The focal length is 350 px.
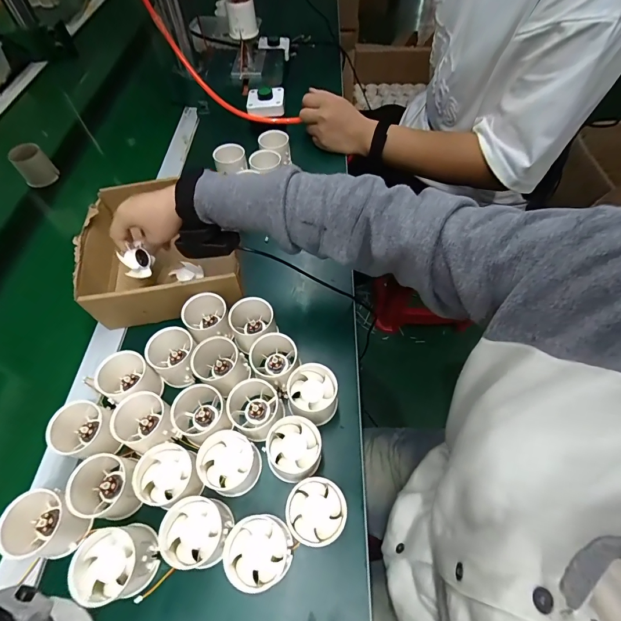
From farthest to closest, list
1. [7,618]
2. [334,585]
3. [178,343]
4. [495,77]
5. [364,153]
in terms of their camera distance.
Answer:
[364,153] > [495,77] > [178,343] > [334,585] > [7,618]

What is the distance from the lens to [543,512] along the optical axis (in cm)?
21.2

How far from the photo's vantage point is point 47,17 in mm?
1128

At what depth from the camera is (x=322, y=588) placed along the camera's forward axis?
12.41 inches

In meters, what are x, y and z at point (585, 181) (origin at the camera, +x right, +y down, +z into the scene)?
(0.738, -0.347, 0.934)

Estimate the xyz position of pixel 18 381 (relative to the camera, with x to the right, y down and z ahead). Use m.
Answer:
(-0.619, 0.151, 0.738)

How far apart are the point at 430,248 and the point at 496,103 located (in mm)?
456

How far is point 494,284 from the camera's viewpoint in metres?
0.254

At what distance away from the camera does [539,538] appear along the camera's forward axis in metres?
0.212

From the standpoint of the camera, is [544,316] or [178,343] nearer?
[544,316]

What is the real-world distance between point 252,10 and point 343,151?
0.971 feet

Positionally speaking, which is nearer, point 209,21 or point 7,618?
point 7,618

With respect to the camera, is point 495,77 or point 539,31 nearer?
point 539,31

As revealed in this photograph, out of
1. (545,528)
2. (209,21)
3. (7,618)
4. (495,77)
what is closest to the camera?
(7,618)

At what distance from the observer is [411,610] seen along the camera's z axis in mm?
399

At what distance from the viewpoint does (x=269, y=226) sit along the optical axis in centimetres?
36.1

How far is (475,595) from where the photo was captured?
0.251 metres

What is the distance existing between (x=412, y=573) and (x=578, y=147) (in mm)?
971

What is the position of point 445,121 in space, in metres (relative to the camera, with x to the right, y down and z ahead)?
(0.263, -0.369, 0.676)

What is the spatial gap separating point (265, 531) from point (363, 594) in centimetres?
10.4

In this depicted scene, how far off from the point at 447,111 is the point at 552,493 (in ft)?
2.204

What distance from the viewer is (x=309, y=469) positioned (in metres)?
0.329

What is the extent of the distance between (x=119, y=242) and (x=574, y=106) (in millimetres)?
603
